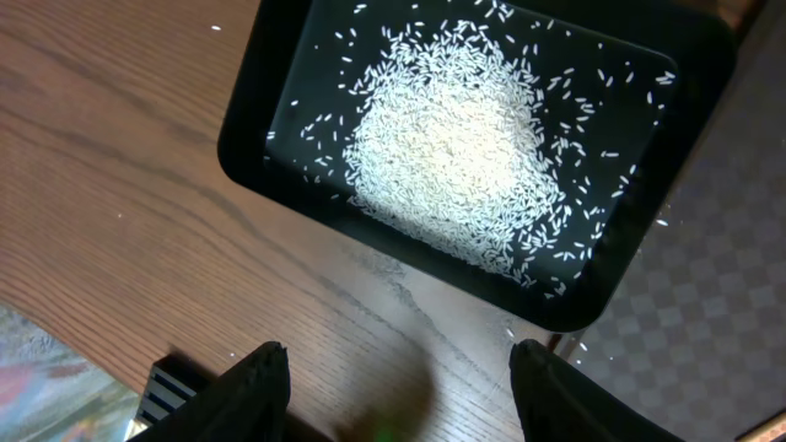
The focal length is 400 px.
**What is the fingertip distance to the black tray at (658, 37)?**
246 mm

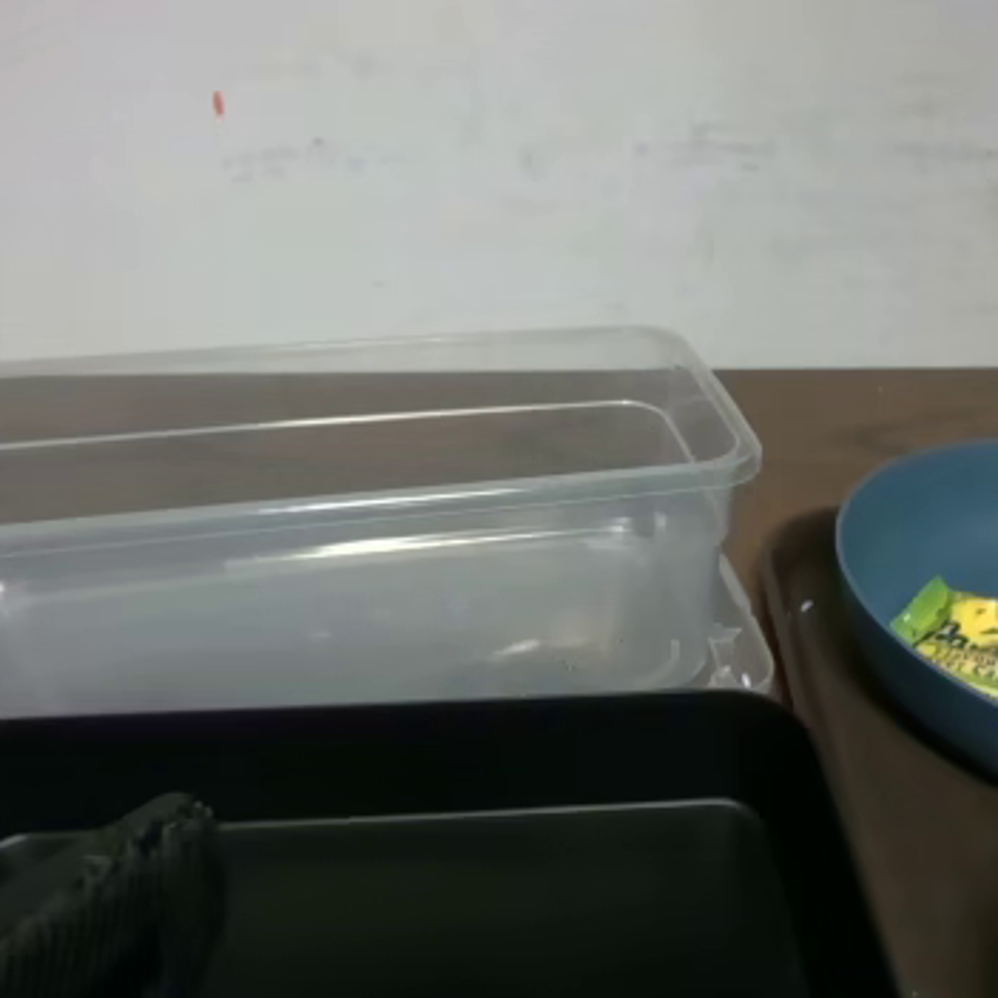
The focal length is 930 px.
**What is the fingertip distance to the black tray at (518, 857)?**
207 mm

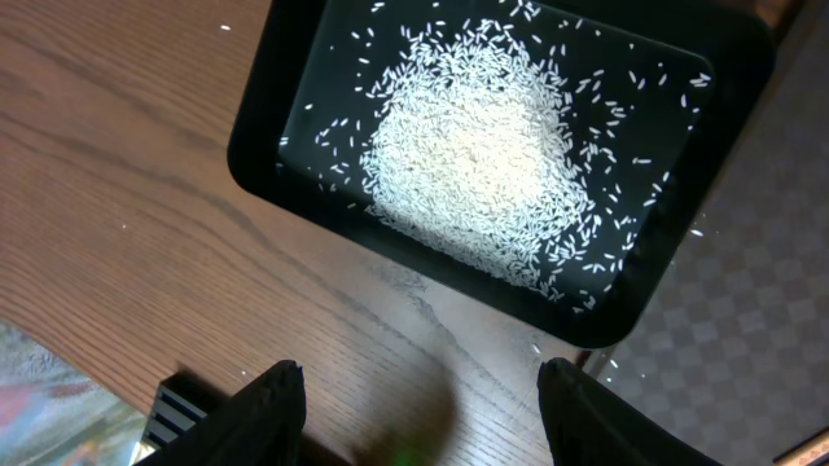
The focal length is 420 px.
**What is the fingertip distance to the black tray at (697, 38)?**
246 mm

